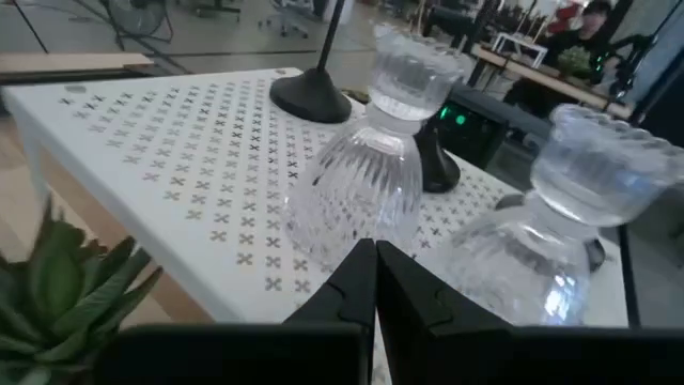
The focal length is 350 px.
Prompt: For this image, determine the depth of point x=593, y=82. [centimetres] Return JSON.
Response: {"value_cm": 252.5}

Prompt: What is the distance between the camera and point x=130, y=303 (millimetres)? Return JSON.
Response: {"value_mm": 178}

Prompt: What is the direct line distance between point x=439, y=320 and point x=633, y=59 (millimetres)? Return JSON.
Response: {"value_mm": 3394}

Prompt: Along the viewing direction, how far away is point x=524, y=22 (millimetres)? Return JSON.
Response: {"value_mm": 2497}

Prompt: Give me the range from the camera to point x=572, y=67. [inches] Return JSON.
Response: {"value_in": 93.4}

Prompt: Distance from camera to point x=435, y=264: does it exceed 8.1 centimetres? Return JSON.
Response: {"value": true}

